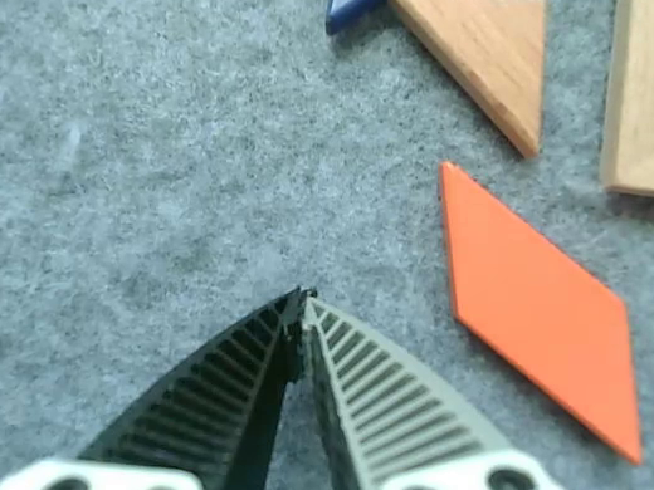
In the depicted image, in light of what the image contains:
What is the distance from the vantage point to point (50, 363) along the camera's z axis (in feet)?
0.444

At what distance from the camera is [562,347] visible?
0.395 feet

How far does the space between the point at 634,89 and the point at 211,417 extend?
10.7 centimetres

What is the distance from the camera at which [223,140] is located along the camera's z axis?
0.134m

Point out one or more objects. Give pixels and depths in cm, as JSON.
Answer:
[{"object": "orange parallelogram", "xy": [541, 313], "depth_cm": 12.1}, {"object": "wood triangle", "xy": [491, 48], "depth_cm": 12.2}]

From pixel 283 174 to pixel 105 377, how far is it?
0.208 feet

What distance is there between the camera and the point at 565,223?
5.11 inches

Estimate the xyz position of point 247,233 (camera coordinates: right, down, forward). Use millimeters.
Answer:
(-19, -3, 133)

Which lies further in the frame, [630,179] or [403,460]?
[630,179]

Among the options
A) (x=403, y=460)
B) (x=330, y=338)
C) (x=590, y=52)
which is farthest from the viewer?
(x=590, y=52)

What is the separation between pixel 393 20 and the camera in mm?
133

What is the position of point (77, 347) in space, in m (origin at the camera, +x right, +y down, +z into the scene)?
(-0.059, 0.024, 0.135)

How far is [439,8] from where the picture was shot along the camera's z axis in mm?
123

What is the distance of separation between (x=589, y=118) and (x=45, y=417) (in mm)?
144

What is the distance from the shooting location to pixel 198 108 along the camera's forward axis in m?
0.134

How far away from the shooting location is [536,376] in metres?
0.121

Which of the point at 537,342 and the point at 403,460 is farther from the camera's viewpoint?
the point at 537,342

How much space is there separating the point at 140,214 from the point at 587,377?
106 millimetres
